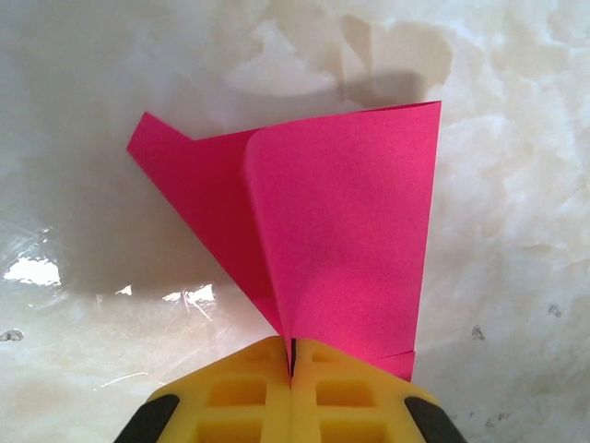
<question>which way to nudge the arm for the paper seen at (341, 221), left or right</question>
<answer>right</answer>
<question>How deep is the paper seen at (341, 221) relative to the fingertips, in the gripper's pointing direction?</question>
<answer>3.1 cm</answer>
